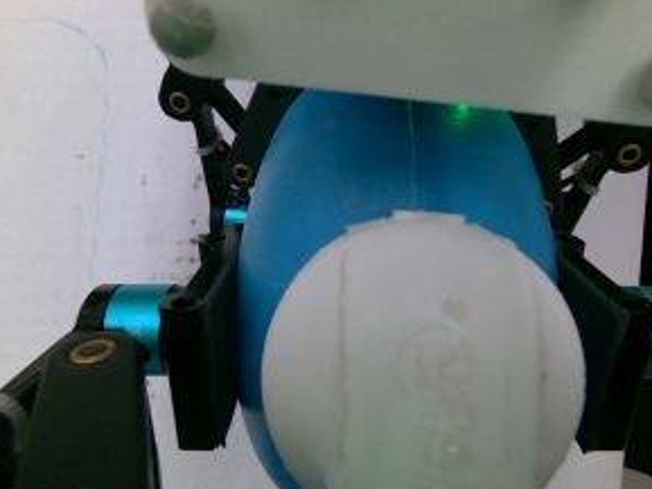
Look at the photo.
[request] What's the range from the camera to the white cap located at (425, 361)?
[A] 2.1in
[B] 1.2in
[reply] A
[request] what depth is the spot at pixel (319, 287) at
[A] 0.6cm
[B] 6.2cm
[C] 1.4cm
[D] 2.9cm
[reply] B
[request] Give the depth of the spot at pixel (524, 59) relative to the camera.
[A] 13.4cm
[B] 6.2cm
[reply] B
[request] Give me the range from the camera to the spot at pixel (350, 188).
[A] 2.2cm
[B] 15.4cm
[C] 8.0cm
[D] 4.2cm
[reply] C
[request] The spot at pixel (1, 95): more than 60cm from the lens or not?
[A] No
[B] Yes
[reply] A
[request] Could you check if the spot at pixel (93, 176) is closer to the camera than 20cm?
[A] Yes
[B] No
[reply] B
